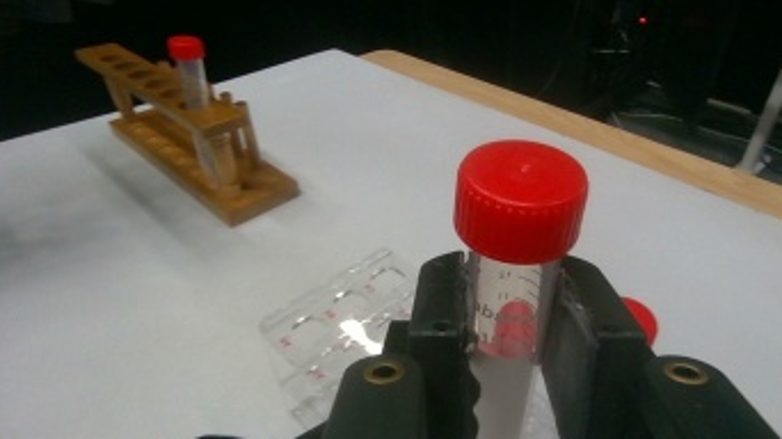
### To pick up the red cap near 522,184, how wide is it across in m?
Around 0.018 m.

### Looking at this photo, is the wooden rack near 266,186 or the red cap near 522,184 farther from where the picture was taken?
The wooden rack.

